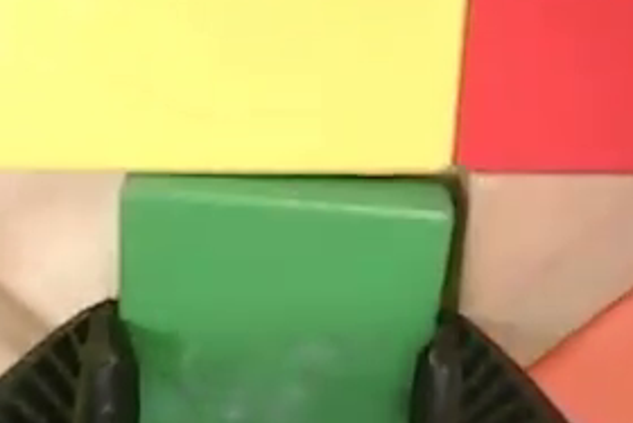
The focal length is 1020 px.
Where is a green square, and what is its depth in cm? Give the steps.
Location: (276, 295)
Edge pixels: (124, 317), (431, 324)
Size in the image = √((431 − 124)² + (324 − 317)²) = 307 px
Physical size ≈ 3.7 cm
Depth = focal length × physical size ÷ size in the image = 1020 × 3.7 ÷ 307 = 12.3 cm
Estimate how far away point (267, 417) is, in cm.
12.9
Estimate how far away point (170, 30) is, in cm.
12.0
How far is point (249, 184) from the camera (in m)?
0.124
